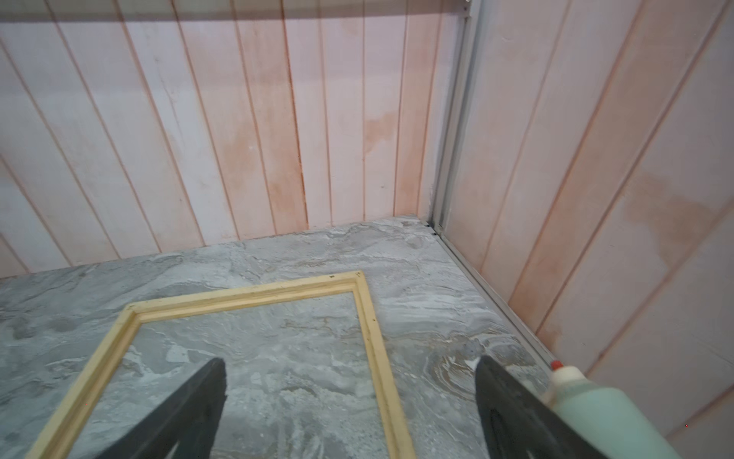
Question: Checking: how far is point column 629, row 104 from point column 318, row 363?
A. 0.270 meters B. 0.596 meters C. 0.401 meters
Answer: C

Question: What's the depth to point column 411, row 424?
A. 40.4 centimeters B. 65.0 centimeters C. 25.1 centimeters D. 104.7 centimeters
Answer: C

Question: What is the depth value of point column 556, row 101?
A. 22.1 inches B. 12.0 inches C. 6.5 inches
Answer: B

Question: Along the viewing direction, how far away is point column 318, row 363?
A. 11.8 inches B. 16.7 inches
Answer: A

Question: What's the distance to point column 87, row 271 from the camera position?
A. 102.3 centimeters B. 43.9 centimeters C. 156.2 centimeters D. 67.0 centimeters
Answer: B

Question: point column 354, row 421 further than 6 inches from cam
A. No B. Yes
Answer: B

